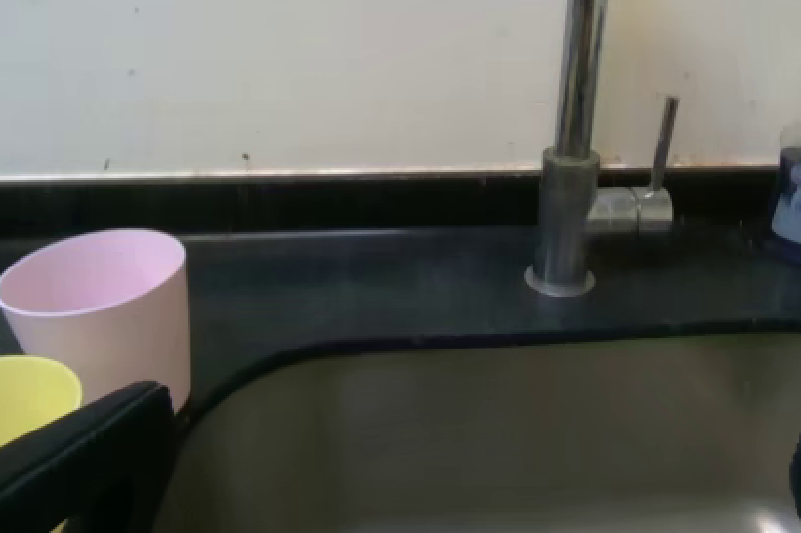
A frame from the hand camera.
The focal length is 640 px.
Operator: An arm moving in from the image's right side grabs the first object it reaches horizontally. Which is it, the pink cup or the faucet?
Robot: the faucet
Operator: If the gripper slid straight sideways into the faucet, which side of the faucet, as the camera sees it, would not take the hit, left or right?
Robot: right
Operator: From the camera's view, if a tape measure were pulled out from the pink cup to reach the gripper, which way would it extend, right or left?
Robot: right
